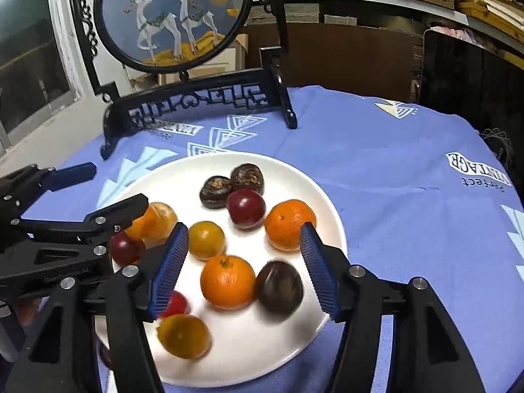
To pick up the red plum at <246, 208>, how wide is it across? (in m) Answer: 0.03 m
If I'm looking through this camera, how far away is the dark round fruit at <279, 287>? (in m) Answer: 0.14 m
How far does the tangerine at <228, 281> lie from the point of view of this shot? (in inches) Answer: 6 in
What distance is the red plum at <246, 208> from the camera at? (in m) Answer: 0.21 m
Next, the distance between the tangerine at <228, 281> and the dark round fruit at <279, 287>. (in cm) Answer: 4 cm
